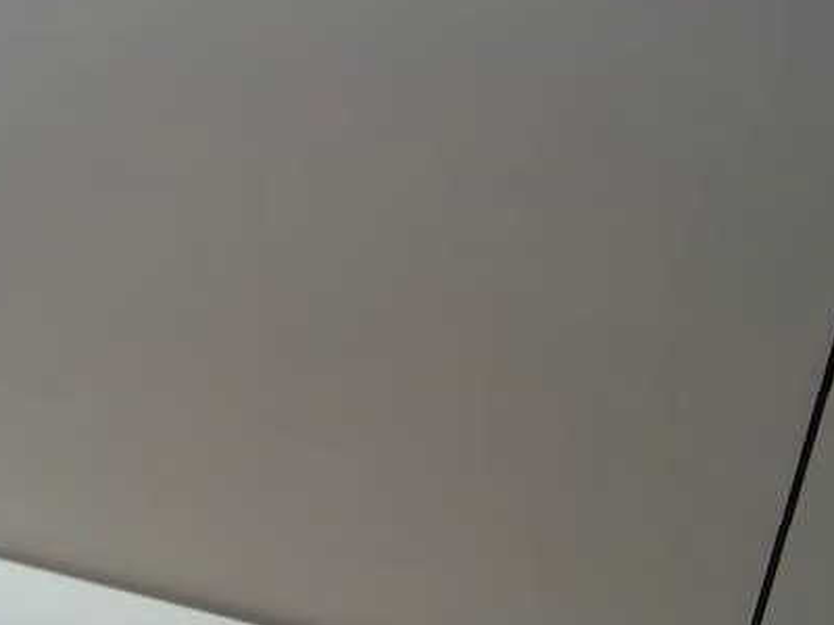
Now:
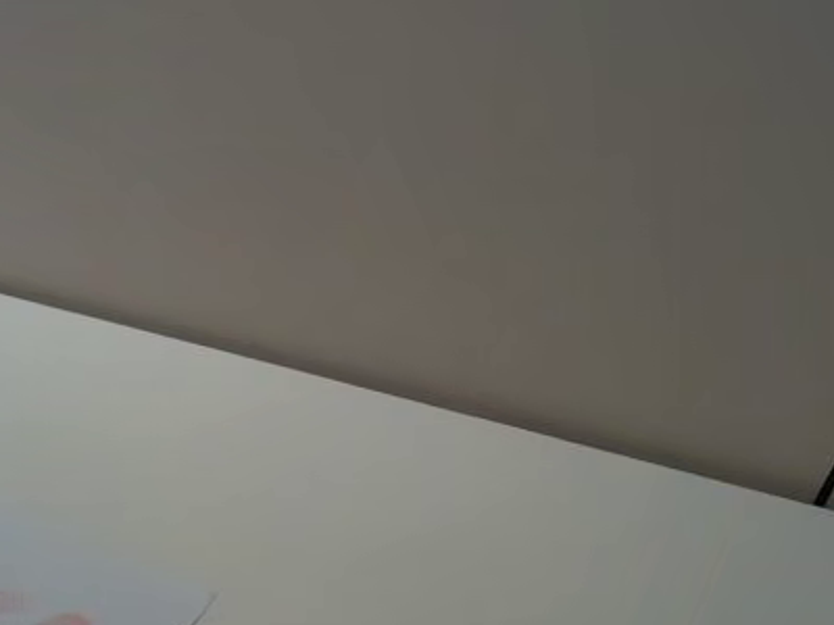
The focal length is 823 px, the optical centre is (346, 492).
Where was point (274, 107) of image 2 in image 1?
[275, 445]
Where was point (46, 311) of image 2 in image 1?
[94, 589]
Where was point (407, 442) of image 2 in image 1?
out of view
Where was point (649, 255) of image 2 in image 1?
[560, 549]
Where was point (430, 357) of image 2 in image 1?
[400, 623]
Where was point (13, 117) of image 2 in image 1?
[77, 447]
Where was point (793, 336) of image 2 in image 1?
[676, 607]
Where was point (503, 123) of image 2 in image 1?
[443, 459]
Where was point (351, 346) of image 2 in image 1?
[338, 615]
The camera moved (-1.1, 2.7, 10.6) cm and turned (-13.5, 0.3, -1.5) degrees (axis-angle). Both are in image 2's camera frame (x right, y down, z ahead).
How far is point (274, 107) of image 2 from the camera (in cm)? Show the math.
In image 1: (275, 445)
Lens distortion: small
With the camera's turn undone = (275, 445) rotated by (13.5, -0.3, 1.5) degrees = (271, 242)
Disparity in y = 242 - 107 = 135 px
Pixels from centre = 242 - 492 = -250 px
Depth = (focal length · move down - pixels from centre · move ahead) / disparity = (823 · 2.7 - (-250) · 10.6) / 135 = (2222.1 - (-2650)) / 135 = 4872.1 / 135 = 36.1 cm
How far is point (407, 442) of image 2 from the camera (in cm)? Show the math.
In image 1: out of view, so can't triangulate
Depth by eye ≈ 35.5 cm
